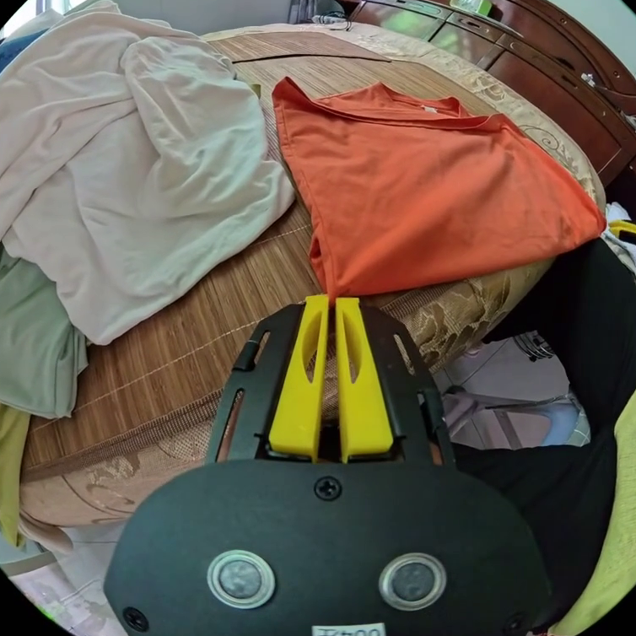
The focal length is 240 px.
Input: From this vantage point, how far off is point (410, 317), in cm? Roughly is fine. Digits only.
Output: 19
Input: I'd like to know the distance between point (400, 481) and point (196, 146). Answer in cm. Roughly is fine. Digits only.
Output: 30
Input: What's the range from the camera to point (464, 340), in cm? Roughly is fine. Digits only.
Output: 23
